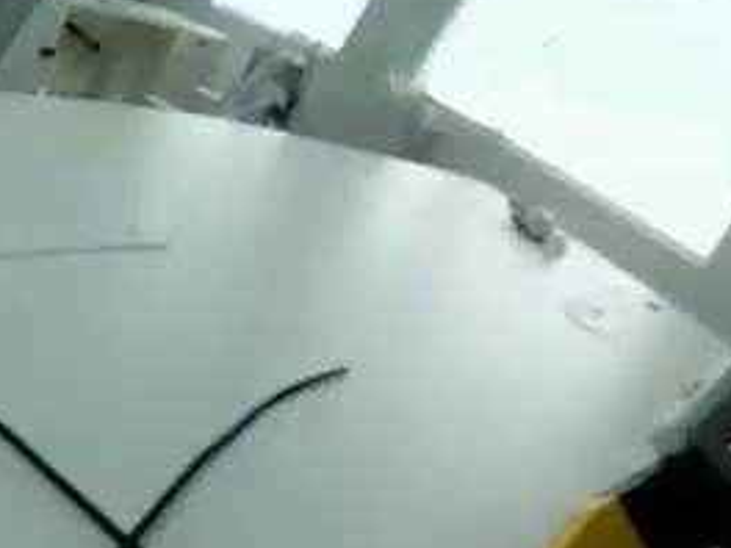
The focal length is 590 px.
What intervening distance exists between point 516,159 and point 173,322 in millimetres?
2171

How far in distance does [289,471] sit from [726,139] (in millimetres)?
2230

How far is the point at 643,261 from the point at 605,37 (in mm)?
1014

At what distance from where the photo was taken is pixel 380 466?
424 mm

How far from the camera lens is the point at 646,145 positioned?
2153 millimetres

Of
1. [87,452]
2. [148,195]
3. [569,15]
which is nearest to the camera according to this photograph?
[87,452]

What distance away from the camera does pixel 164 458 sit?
352 mm

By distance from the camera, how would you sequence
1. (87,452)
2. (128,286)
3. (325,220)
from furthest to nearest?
1. (325,220)
2. (128,286)
3. (87,452)

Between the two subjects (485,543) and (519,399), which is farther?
(519,399)

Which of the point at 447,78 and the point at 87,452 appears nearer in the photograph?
the point at 87,452

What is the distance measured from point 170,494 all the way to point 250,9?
3.69 meters

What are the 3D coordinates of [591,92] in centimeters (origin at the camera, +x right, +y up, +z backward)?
(88.6, 80.5, -229.5)

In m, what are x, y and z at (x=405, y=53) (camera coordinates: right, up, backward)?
(0.124, 1.082, -2.770)

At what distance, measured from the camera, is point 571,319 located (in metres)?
0.99

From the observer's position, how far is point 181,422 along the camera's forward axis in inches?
15.34

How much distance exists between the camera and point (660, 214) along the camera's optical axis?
83.26 inches

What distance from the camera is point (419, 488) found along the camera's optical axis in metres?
0.42

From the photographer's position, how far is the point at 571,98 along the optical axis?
234.5cm

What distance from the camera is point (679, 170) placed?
207.2 cm

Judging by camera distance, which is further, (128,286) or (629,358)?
(629,358)

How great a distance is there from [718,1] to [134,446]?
2.56m

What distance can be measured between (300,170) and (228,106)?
1003 mm

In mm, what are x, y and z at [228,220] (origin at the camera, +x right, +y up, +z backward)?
(-184, 75, -763)
